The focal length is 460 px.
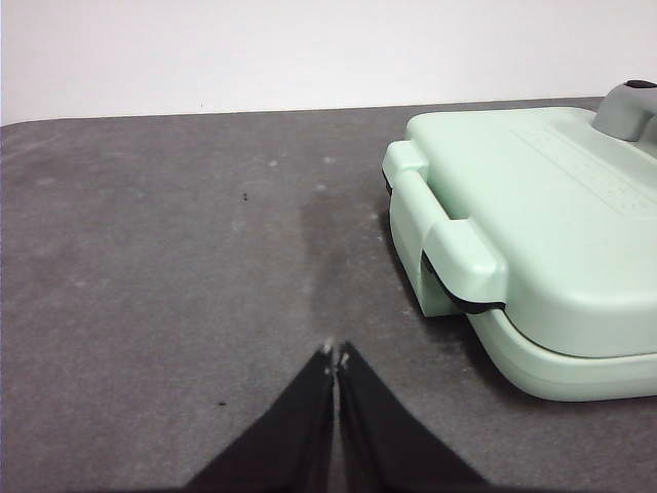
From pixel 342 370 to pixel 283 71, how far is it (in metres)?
0.630

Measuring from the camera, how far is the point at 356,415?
8.5 cm

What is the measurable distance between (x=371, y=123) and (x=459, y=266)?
17.44 inches

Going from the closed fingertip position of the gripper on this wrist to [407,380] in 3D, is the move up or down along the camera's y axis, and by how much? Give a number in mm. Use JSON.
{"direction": "down", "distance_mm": 45}

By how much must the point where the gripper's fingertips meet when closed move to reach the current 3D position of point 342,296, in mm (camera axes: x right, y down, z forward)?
(3, 5, 201)

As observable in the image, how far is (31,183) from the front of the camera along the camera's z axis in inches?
18.87

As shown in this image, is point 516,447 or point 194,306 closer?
point 516,447

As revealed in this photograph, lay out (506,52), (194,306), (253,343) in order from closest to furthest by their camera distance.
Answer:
(253,343) → (194,306) → (506,52)

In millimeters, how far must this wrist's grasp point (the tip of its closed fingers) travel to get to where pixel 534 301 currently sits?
119

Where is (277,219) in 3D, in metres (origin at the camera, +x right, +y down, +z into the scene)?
(-0.052, -0.025, 0.416)

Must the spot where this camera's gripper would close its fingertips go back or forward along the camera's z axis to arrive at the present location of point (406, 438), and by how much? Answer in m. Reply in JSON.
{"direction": "back", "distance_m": 0.047}

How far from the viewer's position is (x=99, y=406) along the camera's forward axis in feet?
0.815

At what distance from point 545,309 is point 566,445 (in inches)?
3.09

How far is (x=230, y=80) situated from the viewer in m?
0.659

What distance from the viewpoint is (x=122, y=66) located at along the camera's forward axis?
0.629 metres

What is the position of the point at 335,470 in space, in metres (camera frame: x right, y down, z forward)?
(-0.001, 0.105, 0.220)

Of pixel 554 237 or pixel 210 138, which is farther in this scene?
pixel 210 138

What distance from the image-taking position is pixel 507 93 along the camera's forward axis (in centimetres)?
72.9

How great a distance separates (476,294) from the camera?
0.225 metres

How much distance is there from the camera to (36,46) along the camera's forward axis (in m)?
0.601

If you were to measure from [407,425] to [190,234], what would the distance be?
0.343 metres

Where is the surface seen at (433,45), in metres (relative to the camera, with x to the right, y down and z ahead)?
(0.140, -0.290, 0.675)

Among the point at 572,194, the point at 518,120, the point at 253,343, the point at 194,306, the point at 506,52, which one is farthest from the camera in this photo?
the point at 506,52

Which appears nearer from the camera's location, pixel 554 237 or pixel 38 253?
pixel 554 237

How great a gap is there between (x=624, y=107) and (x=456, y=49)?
1.353ft

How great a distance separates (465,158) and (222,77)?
461 millimetres

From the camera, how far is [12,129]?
0.620 m
